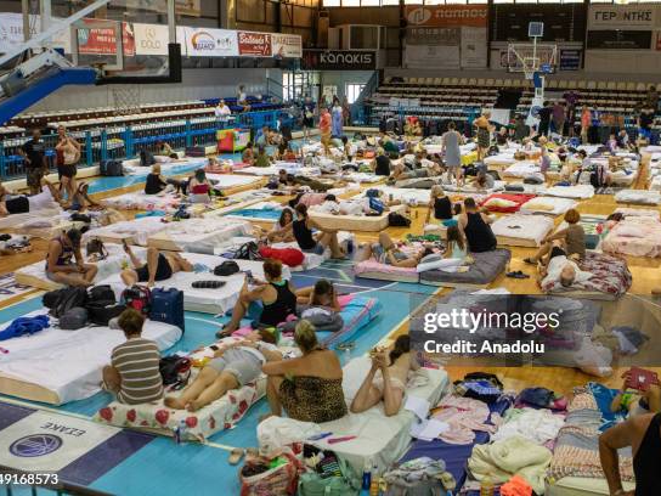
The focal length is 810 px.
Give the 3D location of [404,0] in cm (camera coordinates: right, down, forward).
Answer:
(378, -1270, 4145)

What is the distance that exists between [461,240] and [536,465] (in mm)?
6212

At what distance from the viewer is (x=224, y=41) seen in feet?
102

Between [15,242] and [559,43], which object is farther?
[559,43]

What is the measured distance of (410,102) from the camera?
37.6 metres

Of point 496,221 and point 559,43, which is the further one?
point 559,43

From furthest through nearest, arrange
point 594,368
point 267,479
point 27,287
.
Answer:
point 27,287, point 594,368, point 267,479

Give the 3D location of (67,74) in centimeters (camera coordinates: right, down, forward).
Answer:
(-271, -178, 837)

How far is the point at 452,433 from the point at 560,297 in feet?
12.3

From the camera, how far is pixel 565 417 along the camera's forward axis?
7.36m

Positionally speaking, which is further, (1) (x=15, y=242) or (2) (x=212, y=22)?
(2) (x=212, y=22)

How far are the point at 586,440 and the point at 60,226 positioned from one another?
37.3 ft

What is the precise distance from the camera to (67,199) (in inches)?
697

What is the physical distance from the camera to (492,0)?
1549 inches

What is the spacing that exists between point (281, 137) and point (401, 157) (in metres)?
4.35

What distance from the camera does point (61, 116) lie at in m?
25.1

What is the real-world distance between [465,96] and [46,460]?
115 ft

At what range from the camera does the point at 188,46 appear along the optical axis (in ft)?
94.9

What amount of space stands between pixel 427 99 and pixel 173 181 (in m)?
23.1

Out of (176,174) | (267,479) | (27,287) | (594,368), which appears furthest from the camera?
(176,174)

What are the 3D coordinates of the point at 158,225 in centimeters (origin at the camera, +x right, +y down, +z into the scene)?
(-319, -42, 1505)

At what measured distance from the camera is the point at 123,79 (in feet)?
32.5

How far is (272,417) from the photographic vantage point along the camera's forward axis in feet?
22.9
